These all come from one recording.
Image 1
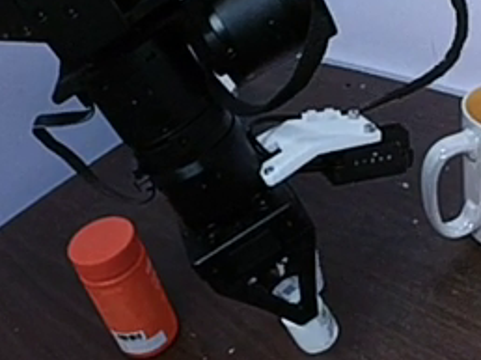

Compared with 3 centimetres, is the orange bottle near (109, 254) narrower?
No
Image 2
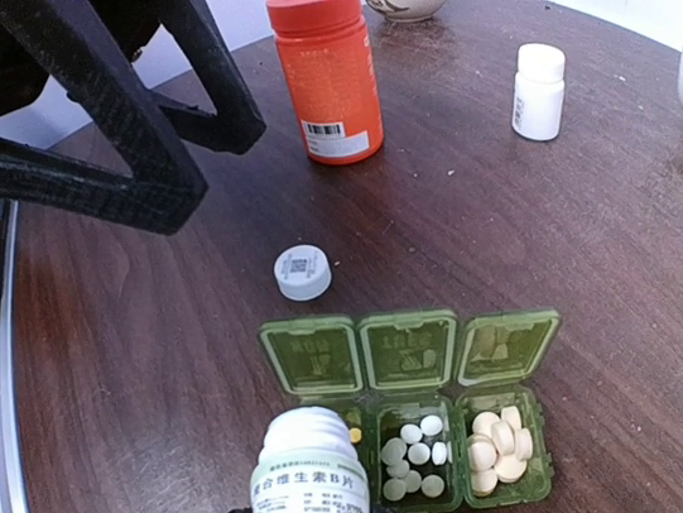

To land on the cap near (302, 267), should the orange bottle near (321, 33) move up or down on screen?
Down
